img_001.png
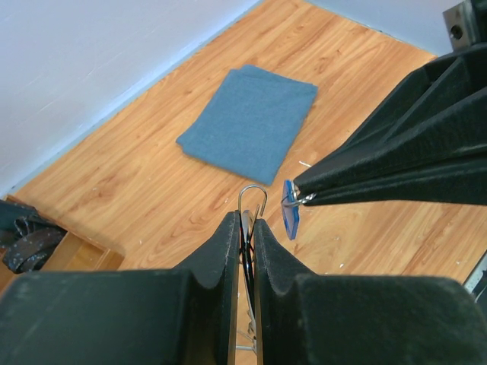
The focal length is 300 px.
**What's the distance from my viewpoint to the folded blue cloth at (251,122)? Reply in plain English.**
I'd say 582 mm.

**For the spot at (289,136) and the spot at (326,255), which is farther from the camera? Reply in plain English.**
It's the spot at (289,136).

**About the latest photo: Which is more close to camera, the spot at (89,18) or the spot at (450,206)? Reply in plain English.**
the spot at (450,206)

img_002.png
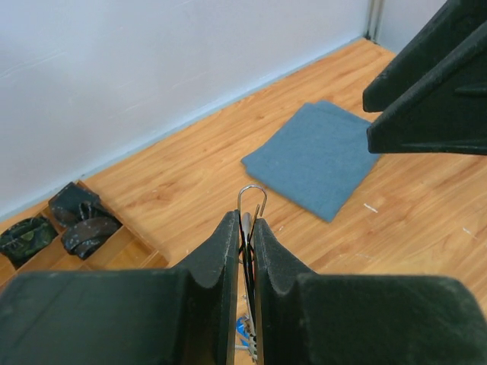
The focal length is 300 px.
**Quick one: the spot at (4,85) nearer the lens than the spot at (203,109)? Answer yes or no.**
Yes.

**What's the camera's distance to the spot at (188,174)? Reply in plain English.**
I'd say 614 mm.

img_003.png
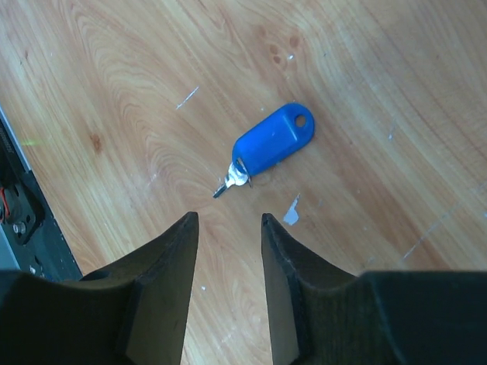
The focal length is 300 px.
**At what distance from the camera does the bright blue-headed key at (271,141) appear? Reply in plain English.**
It's roughly 150 mm from the lens.

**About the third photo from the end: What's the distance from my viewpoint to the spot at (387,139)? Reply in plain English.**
Close to 115 mm.

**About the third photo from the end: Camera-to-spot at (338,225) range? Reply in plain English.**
It's 479 mm away.

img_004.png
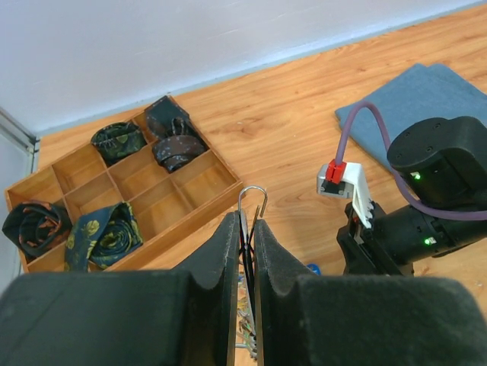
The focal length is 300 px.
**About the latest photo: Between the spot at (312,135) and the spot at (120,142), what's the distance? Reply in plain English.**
They're about 347 mm apart.

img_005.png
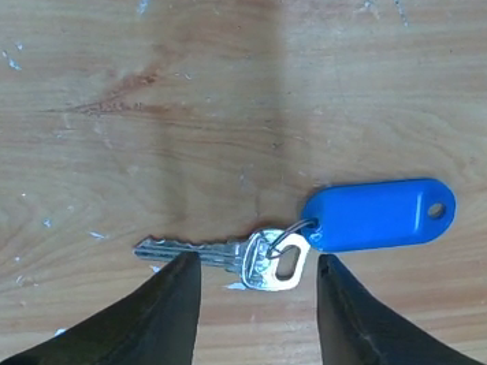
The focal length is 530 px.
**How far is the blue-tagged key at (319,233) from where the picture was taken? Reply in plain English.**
161 mm, roughly.

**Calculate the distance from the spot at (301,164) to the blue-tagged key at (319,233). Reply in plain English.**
My estimate is 23 mm.

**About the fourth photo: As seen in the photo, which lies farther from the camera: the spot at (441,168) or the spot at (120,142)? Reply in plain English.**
Probably the spot at (120,142).

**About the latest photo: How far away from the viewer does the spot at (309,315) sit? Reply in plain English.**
181 mm, roughly.

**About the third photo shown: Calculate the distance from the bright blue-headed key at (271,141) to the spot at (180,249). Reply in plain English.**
Estimated: 73 mm.

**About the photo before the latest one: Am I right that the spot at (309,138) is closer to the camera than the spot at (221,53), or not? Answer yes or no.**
Yes.

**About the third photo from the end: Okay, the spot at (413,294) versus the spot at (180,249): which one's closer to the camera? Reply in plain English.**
The spot at (413,294) sits closer.

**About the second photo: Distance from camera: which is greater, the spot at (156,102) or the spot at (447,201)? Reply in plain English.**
The spot at (156,102), it's more distant.

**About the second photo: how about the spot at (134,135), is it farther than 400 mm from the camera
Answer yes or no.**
Yes.

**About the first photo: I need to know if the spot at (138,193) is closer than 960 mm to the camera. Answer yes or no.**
Yes.

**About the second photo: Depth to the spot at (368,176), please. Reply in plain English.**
Approximately 544 mm.

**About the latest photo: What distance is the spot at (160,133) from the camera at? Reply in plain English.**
Roughly 145 mm.

